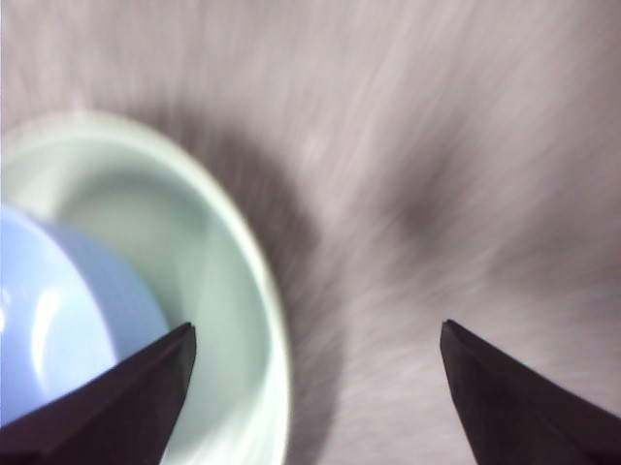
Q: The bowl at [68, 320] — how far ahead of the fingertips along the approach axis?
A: 6.7 cm
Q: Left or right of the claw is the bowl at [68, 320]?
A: Left
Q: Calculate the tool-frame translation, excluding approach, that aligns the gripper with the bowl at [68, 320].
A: Left by 11.4 cm, then down by 3.7 cm
